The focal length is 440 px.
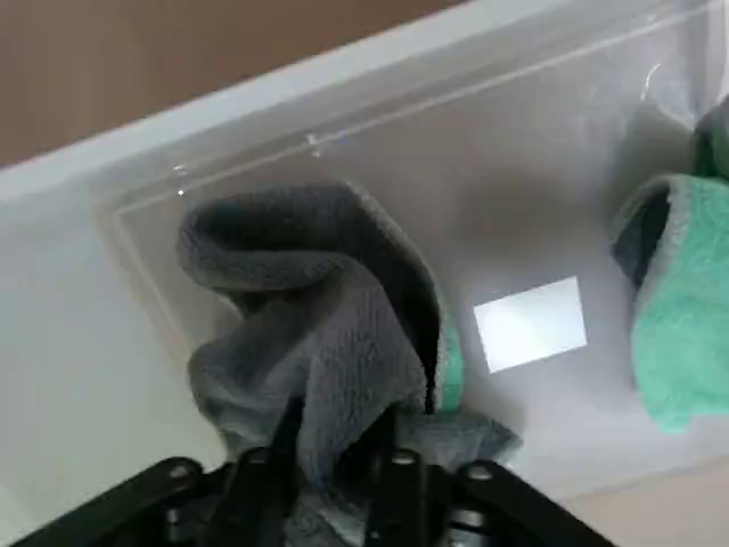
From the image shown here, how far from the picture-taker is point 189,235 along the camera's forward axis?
149 millimetres

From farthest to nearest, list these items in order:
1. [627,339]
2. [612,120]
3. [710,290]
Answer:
[627,339] → [612,120] → [710,290]

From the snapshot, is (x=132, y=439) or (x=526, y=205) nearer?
(x=526, y=205)

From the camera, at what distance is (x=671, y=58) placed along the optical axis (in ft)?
0.498

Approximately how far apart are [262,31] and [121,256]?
0.101 metres

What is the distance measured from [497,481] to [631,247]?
115 millimetres

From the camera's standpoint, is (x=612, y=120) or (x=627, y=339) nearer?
(x=612, y=120)

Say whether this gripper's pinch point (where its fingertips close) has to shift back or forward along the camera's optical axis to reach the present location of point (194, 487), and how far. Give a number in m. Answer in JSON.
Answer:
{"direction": "back", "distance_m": 0.053}

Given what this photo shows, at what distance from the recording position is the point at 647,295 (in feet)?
0.485

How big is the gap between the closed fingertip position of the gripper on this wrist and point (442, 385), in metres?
0.043

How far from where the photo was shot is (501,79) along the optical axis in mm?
153

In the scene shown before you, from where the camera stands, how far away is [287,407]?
140 mm

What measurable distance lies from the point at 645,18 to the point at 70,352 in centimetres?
25.7

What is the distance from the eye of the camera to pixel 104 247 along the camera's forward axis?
0.172 m

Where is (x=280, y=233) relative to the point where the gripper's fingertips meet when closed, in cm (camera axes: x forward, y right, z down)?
(0.3, -2.3, -6.7)

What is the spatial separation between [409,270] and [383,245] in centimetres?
1.4

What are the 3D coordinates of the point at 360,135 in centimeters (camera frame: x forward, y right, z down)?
(15.9, -0.2, -5.2)

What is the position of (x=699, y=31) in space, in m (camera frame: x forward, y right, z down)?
(0.149, 0.113, -0.084)

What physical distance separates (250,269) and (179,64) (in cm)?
7.3

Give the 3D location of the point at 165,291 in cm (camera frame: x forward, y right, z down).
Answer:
(18.1, -8.2, 0.5)

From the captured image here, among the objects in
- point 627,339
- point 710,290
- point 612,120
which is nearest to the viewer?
point 710,290

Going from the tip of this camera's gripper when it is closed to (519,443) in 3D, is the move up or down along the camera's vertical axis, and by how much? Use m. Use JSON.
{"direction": "down", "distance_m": 0.029}

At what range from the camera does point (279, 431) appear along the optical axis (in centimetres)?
12.5

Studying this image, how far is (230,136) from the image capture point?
15.7 centimetres

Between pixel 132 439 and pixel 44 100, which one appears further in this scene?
pixel 132 439

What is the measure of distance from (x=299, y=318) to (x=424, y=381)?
4.9 centimetres

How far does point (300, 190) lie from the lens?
0.157 m
